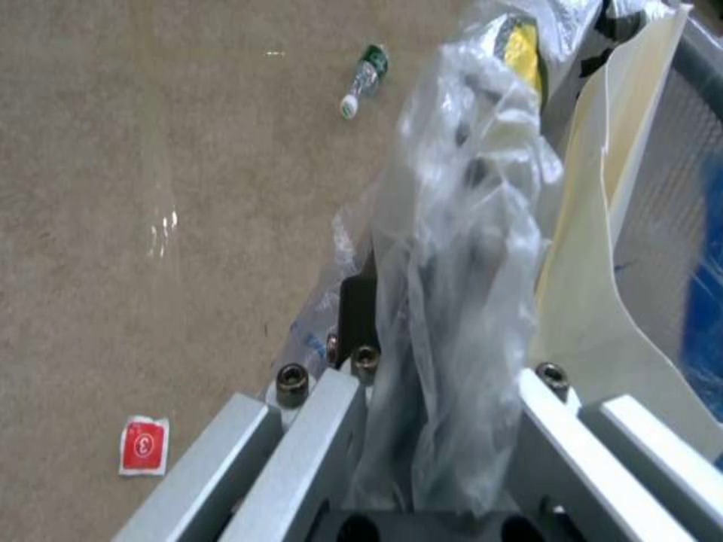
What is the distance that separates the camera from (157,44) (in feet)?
2.230

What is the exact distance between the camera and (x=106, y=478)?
1.307ft

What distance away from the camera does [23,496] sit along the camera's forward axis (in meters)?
0.374

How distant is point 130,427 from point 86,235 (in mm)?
218

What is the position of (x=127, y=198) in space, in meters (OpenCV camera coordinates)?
(-0.346, -0.079, 0.538)

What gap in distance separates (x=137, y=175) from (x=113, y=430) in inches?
11.38

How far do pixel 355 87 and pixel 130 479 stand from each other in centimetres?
61.2

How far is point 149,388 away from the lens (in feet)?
1.463

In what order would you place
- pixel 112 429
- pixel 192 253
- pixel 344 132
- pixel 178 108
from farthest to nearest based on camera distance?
pixel 344 132
pixel 178 108
pixel 192 253
pixel 112 429

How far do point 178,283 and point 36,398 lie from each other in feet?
0.577

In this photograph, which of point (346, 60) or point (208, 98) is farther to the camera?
point (346, 60)

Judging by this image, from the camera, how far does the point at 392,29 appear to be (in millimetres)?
929

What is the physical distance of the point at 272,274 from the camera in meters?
0.557

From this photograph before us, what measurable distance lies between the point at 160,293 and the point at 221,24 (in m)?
0.477

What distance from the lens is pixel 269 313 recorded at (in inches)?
20.89

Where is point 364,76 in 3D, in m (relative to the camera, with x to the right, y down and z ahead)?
(0.002, -0.294, 0.748)

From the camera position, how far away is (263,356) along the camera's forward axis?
50.3 centimetres

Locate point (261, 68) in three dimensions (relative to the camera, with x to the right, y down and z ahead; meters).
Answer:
(-0.203, -0.303, 0.736)

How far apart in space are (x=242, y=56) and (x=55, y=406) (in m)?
0.552

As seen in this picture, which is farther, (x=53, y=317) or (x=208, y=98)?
(x=208, y=98)

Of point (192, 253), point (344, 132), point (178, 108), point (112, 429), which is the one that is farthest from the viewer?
point (344, 132)

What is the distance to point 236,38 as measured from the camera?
74.9cm

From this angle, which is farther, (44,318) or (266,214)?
(266,214)
